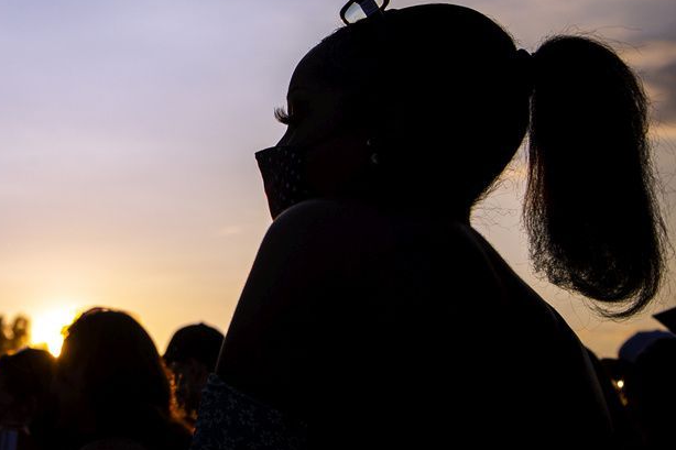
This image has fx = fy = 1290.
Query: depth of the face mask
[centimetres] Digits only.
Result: 108
